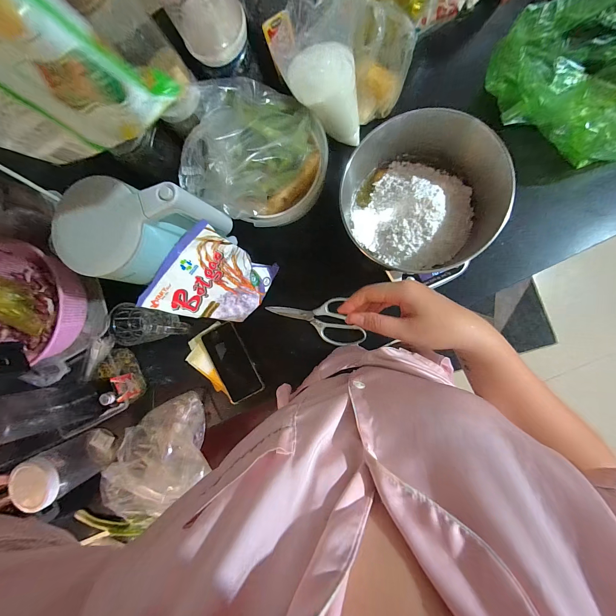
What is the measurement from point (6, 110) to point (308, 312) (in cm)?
45.0

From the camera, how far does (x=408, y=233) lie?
1.460ft

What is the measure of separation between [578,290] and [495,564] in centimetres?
150.5

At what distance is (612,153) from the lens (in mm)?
430

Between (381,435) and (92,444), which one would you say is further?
(92,444)

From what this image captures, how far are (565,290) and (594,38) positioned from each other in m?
1.057

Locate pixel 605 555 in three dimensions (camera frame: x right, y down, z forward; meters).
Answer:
(0.148, 0.123, 0.139)

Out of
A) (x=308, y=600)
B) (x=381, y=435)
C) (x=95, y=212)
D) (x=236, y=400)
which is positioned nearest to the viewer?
(x=308, y=600)

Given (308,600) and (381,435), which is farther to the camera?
(381,435)

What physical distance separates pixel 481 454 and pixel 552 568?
0.187 feet

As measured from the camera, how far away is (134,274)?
393mm

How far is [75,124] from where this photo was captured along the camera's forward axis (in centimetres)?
22.1

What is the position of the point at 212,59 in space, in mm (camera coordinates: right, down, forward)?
(-144, -375, 421)

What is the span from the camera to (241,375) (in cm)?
58.0

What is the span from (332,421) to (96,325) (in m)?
0.565

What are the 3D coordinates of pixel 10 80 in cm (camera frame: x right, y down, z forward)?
(-19.5, -14.9, 18.3)

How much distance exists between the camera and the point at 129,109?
207mm

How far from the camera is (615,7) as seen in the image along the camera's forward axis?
1.436 ft

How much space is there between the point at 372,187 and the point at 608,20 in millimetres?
432

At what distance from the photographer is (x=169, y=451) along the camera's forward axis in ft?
1.791

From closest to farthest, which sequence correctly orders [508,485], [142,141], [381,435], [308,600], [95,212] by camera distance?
[308,600] < [508,485] < [381,435] < [95,212] < [142,141]

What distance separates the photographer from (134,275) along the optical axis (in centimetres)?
39.5

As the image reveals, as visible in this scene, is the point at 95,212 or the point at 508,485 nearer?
the point at 508,485
